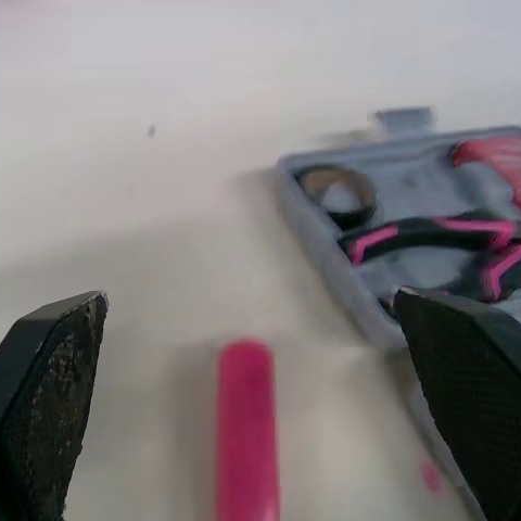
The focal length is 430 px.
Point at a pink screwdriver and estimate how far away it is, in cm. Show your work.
Pixel: (245, 429)
Edge pixels: (216, 429), (276, 429)
Size in the image = 276 − 216 = 60 px
True size ≈ 2.0 cm
Distance from the camera = focal length × true size / size in the image = 430 × 2.0 / 60 = 14.3 cm
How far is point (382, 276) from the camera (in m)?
0.191
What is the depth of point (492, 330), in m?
0.070
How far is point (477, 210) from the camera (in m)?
0.226
